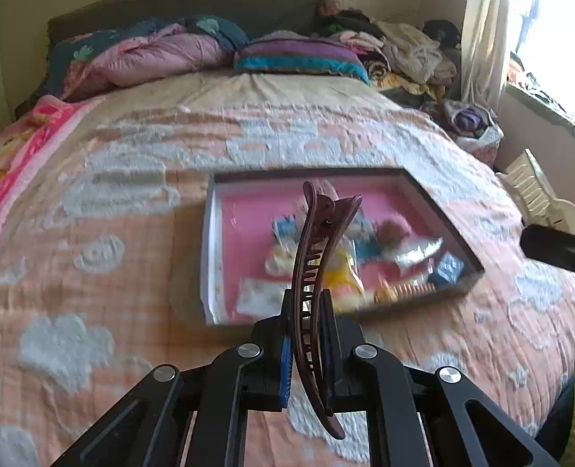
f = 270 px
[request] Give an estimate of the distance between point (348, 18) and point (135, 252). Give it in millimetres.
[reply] Around 1907 mm.
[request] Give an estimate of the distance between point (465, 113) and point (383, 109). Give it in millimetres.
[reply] Around 981 mm.
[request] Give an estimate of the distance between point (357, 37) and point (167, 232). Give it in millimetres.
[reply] Around 1629 mm.
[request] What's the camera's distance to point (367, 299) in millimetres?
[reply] Around 263 mm.
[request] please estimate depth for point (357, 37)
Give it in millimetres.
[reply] Around 1294 mm.
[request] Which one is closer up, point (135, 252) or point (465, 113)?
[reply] Point (135, 252).
